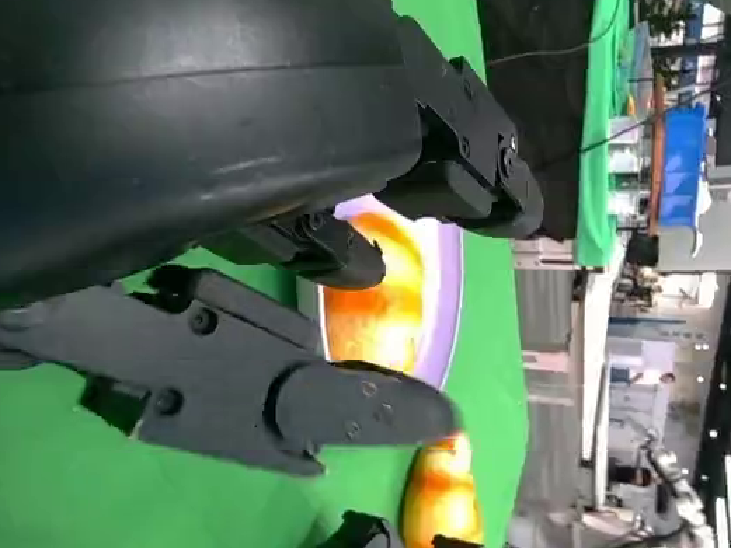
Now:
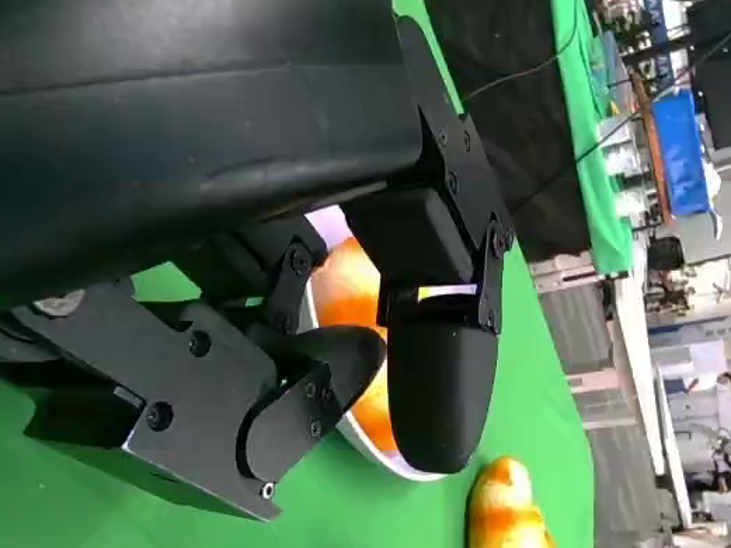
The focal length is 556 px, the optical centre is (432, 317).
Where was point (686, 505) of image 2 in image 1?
[602, 488]
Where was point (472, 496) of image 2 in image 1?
[417, 458]
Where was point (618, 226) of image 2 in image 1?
[604, 223]
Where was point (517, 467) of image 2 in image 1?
[461, 438]
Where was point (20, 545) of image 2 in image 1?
[59, 454]
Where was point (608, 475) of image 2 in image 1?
[538, 447]
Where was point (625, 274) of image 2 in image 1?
[600, 269]
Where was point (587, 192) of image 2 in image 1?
[584, 184]
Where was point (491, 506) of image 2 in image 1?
[433, 471]
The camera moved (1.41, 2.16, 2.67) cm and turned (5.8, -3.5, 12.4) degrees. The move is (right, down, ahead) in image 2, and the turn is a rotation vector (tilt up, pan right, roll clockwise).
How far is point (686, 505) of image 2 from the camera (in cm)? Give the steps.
In image 1: (602, 488)
Lens distortion: small
With the camera's turn undone = (602, 488) rotated by (-5.8, 3.5, -12.4) degrees = (688, 509)
Parallax in y = 509 - 505 = 4 px, too small to triangulate
Depth by eye ~ 286.5 cm
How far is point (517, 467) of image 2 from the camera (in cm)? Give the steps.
In image 1: (461, 438)
Lens distortion: small
With the camera's turn undone = (461, 438) rotated by (-5.8, 3.5, -12.4) degrees = (529, 486)
Parallax in y = 486 - 467 = 19 px
Pixels from centre = 486 - 317 = 169 px
Depth = (focal length * move down - pixels from centre * move ahead) / parallax = (556 * 2.16 - 169 * 2.67) / 19 = (1200.96 - 451.23) / 19 = 749.73 / 19 = 39.5 cm
